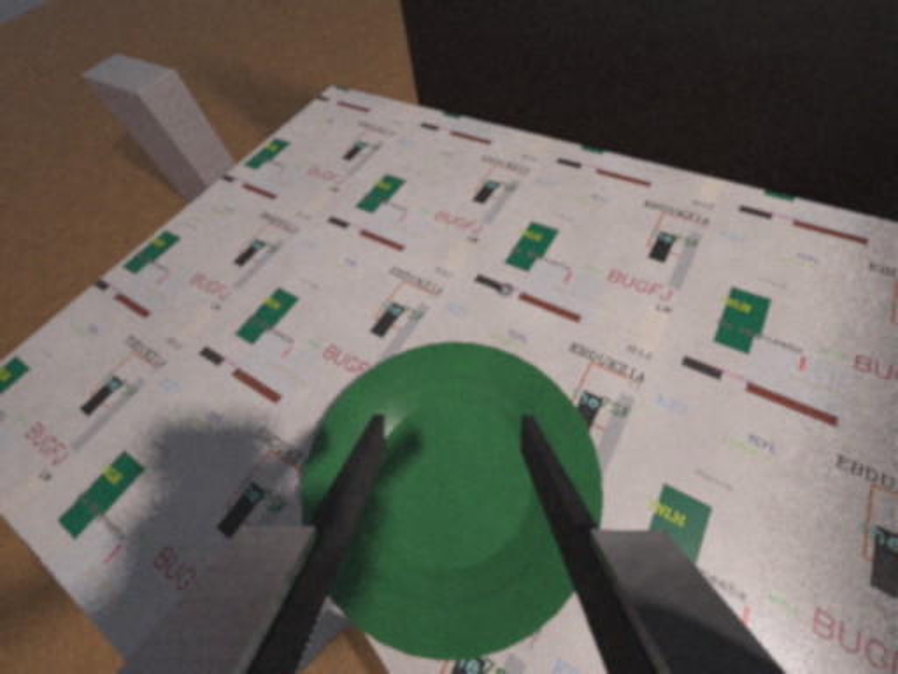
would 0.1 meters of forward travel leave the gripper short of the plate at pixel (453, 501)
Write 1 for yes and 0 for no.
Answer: 0
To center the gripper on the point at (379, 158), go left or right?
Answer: Left.
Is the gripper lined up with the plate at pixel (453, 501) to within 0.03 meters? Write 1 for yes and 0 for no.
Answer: 0
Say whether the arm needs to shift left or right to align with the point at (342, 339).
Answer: Left.
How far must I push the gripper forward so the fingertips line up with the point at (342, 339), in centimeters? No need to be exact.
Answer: Around 16 centimeters.
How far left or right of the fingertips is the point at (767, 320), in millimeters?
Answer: 219 millimeters right.
